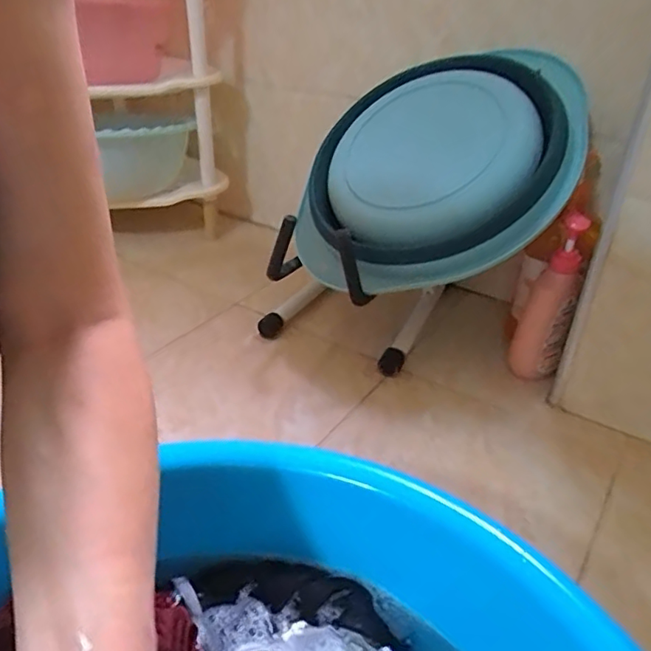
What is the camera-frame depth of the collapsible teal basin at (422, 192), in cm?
74.5
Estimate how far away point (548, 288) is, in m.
0.73
